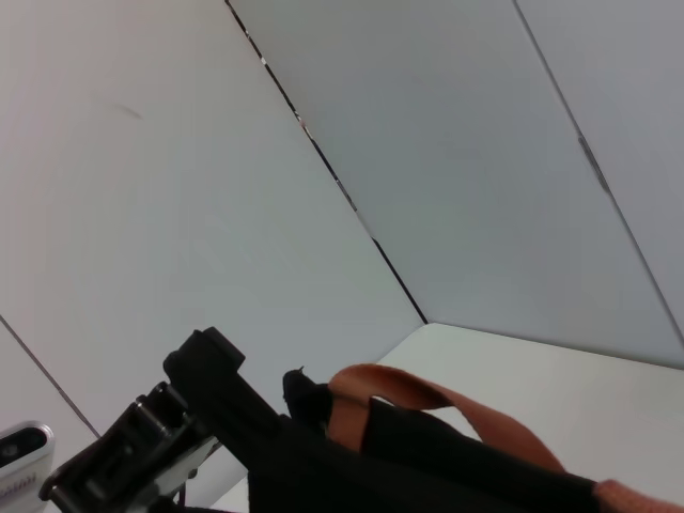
Which one is deeper in the image, the spot at pixel (481, 61) or the spot at pixel (439, 128)?
spot at pixel (439, 128)
Which one is deeper in the image, the spot at pixel (574, 371) or the spot at pixel (275, 339)?
spot at pixel (275, 339)
Which one is deeper in the image, the spot at pixel (24, 84) or the spot at pixel (514, 128)?
spot at pixel (24, 84)
depth of the spot at pixel (646, 382)
I need it in centimeters. Number only.
52.8
Kindly provide the distance between the spot at pixel (275, 339) and the spot at pixel (514, 128). I need it in centimeters. Number only.
41.4
